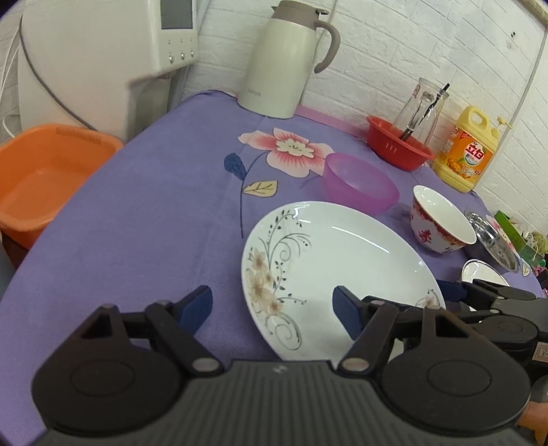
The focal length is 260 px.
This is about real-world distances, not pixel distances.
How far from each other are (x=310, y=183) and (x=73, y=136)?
49.9cm

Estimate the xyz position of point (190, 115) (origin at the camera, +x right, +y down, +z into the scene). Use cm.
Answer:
(-15.6, -19.0, 38.1)

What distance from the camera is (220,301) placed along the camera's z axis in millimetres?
167

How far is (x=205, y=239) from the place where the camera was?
0.20m

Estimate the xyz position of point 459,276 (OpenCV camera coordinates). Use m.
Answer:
(0.240, 0.066, 0.283)

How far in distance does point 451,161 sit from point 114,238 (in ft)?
2.40

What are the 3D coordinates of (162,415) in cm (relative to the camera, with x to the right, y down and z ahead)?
(-2.5, 3.9, 3.8)

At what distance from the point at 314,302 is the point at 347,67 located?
58.5 cm

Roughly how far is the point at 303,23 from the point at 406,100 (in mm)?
350

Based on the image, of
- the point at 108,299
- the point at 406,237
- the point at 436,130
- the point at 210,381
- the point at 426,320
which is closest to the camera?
the point at 210,381

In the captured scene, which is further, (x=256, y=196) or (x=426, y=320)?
(x=256, y=196)

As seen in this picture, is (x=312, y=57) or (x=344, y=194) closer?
(x=344, y=194)

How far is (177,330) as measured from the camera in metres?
0.07

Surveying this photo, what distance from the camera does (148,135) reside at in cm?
29.7

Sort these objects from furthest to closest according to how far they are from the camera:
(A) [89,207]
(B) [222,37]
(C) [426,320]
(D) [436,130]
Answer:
(D) [436,130], (B) [222,37], (A) [89,207], (C) [426,320]

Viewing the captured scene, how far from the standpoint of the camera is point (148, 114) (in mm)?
495

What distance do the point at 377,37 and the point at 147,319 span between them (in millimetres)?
688

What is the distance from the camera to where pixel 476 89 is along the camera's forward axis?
498 mm

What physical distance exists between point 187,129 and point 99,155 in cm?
23.3

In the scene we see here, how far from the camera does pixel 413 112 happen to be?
454 millimetres

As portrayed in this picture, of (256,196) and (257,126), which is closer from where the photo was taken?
(256,196)

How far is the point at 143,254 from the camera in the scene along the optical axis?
0.561 feet

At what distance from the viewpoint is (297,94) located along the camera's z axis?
1.596 feet
